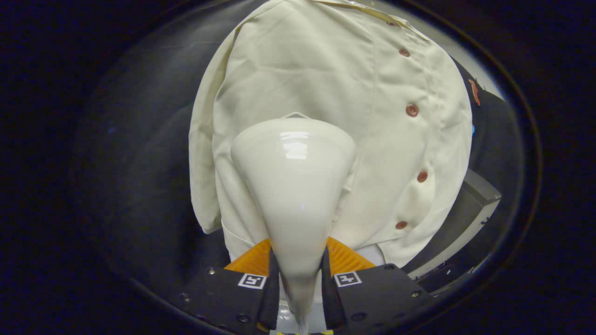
[INFO] lens-to-pixel (x=402, y=257) distance: 14.6 cm
[INFO] distance from camera to pixel (x=336, y=232): 14.2 cm
[INFO] range pixel (x=402, y=257) to pixel (x=336, y=232): 13.4 cm
